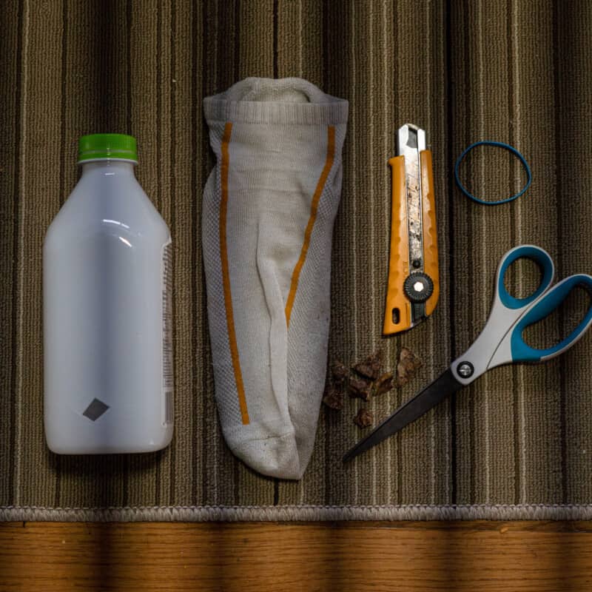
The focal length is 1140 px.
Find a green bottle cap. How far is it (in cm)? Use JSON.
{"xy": [107, 147], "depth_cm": 77.5}
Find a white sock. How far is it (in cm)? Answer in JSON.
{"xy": [270, 264], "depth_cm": 79.9}
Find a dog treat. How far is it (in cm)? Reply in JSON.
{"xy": [406, 366], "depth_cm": 80.6}
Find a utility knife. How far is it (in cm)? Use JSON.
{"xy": [412, 234], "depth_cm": 80.8}
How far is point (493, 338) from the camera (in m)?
0.795
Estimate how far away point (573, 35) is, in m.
0.830
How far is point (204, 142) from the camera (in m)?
0.822
